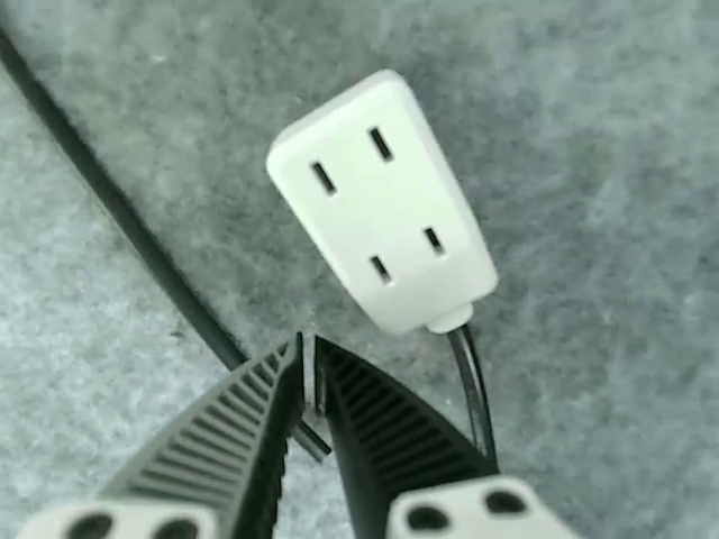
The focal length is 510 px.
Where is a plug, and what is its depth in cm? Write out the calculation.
Location: (361, 168)
Opposite edges: (324, 257), (454, 176)
Apparent size = √((454 − 324)² + (257 − 176)²) = 153 px
Actual size ≈ 3.0 cm
Depth = focal length × actual size ÷ apparent size = 510 × 3.0 ÷ 153 = 10.0 cm
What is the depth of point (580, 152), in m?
0.113
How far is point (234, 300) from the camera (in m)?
0.127
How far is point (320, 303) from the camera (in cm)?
12.6
